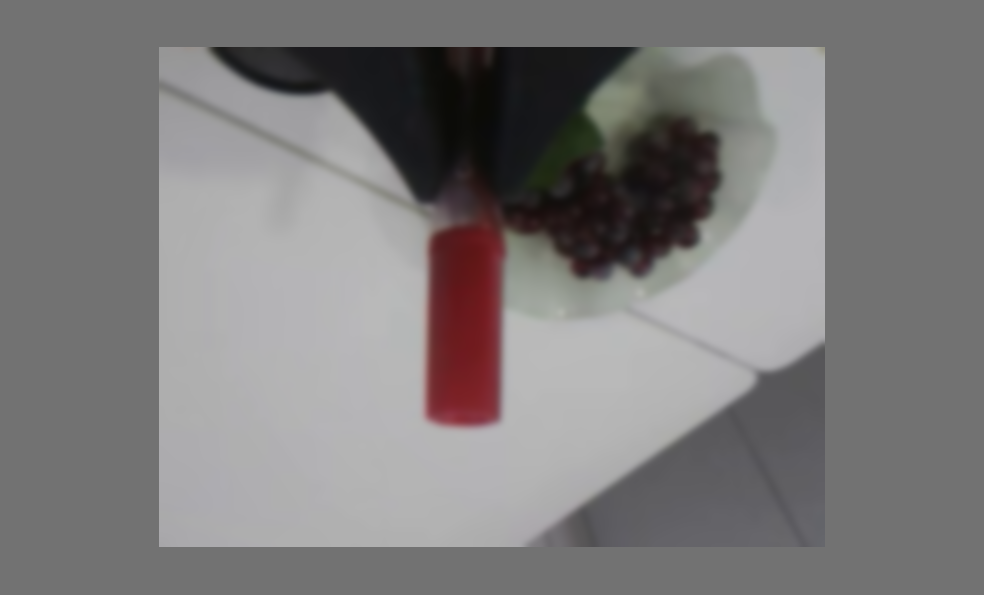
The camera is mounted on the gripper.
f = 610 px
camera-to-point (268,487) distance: 67.6 centimetres
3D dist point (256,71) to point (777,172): 41.2 centimetres
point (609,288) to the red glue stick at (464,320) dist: 41.2 centimetres
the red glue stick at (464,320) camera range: 9.9 centimetres
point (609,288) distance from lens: 49.8 centimetres
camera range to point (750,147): 42.4 centimetres
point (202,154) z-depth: 38.9 centimetres
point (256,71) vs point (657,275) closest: point (256,71)
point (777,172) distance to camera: 51.0 centimetres
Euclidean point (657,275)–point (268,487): 48.0 centimetres
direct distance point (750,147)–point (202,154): 35.8 centimetres
